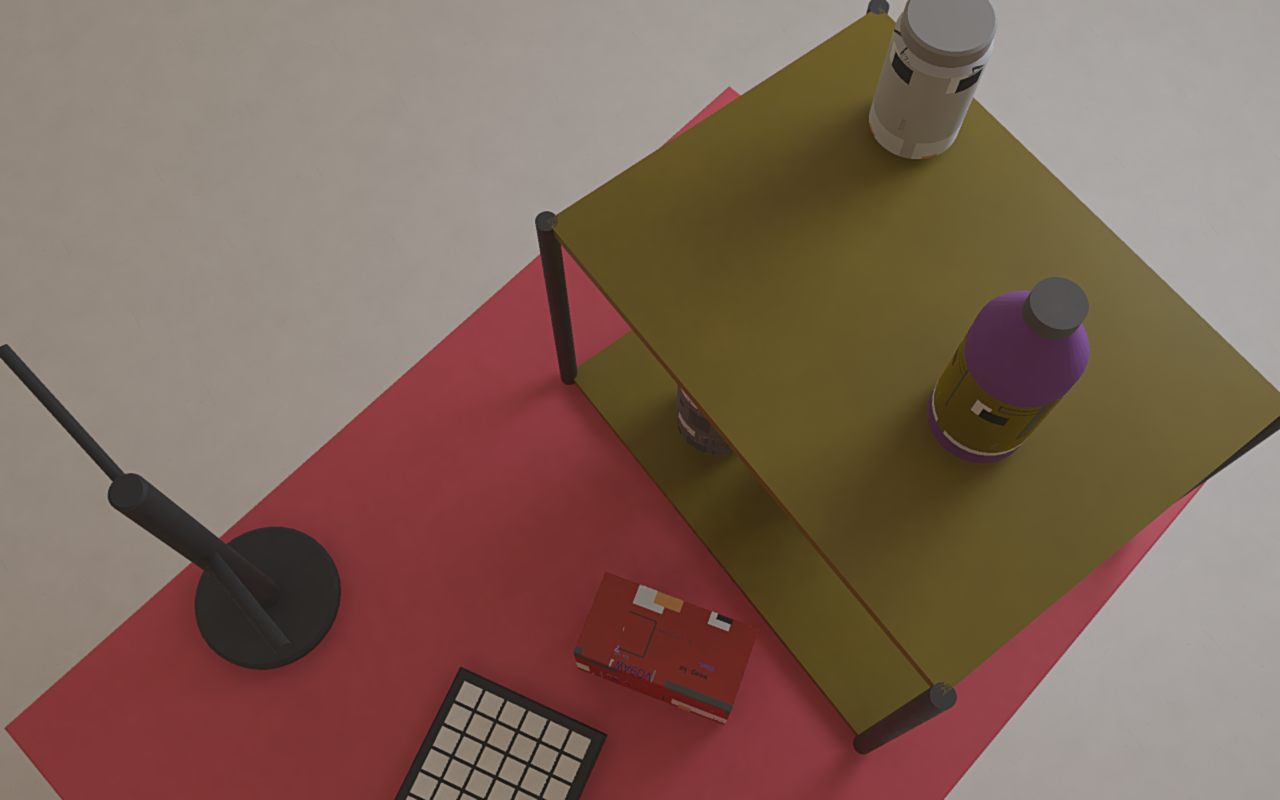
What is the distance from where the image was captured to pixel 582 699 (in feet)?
3.127

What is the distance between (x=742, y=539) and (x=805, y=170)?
1.071 feet

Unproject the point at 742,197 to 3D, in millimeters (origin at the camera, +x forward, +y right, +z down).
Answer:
(813, 71, -139)

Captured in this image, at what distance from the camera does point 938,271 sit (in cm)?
79.1

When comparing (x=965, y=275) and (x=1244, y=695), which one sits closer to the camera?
(x=965, y=275)

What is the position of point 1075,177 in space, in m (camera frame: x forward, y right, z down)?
(2.235, 0.824, -0.421)

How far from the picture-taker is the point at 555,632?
973 mm

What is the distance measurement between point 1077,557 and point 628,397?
1.430 feet

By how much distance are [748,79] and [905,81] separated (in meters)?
1.625

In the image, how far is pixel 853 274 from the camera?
2.594 feet

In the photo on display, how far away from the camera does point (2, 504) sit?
6.559 feet

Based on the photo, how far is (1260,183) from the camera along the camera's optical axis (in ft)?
7.313

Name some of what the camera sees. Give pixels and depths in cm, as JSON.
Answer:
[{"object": "jar", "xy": [931, 74], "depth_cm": 73.5}]

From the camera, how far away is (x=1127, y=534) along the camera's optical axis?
2.373ft

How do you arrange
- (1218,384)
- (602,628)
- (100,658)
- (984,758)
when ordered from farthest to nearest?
(984,758)
(100,658)
(602,628)
(1218,384)

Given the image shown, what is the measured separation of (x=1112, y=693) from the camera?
73.92 inches

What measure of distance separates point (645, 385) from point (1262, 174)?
67.83 inches

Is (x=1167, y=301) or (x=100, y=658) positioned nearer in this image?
(x=1167, y=301)
